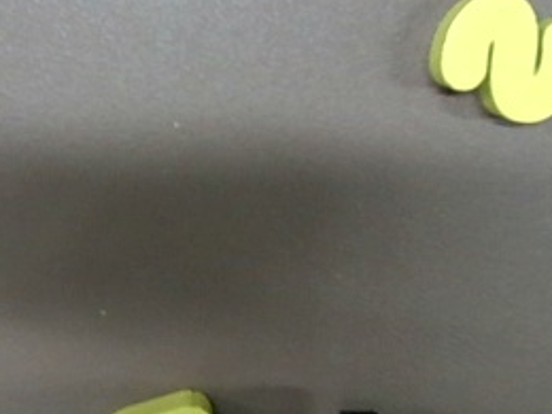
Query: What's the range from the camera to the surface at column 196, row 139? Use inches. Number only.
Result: 5.8
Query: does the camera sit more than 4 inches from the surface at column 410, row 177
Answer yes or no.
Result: yes
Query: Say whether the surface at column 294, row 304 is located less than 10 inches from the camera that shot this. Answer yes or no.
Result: yes
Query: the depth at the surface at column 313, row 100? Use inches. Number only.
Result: 5.9
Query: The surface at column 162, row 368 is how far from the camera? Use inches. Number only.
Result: 6.1
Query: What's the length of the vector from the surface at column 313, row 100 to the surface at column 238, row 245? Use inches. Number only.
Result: 1.2
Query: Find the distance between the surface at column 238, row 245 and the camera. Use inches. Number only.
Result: 6.0
